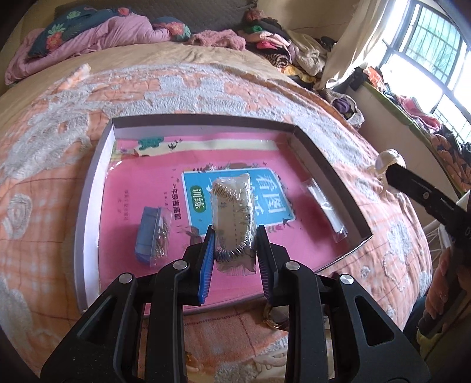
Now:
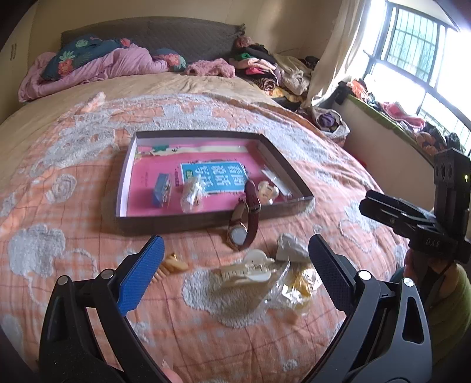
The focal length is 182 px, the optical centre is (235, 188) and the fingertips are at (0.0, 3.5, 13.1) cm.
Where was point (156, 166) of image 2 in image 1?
[143, 178]
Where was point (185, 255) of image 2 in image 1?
[203, 351]
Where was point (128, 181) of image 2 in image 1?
[97, 209]
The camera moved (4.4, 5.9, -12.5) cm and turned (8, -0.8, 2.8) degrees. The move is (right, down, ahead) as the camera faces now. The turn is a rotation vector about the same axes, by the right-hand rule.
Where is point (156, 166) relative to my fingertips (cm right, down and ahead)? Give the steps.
Same point in image 1: (143, 178)
Lens distortion: small
Corrected for the turn = (143, 178) rotated by (-8, 0.8, -2.8) degrees = (146, 208)
Shift in y = 208 − 166 = 42 px
Pixels from centre = 208 − 188 = 20 px
Depth = (focal length × move down − pixels from centre × move ahead) / shift = (182 × 5.9 − 20 × (-12.5)) / 42 = (1073.8 − (-250)) / 42 = 1323.8 / 42 = 31.5 cm
Right of the camera ≈ -14.6 cm
Down from the camera ≈ -3.9 cm
From the fingertips = (right, down, depth) − fingertips = (-14.6, -3.9, 31.5) − (0.0, 3.5, 13.1) = (-14.6, -7.4, 18.4) cm
Between the fingers? no
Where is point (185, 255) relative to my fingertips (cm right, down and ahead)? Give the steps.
Same point in image 1: (203, 351)
Lens distortion: too large to triangulate
Estimated depth ≈ 20.5 cm
Right of the camera ≈ -6.0 cm
Down from the camera ≈ 8.2 cm
From the fingertips = (right, down, depth) − fingertips = (-6.0, 8.2, 20.5) − (0.0, 3.5, 13.1) = (-6.0, 4.7, 7.4) cm
Between the fingers? no
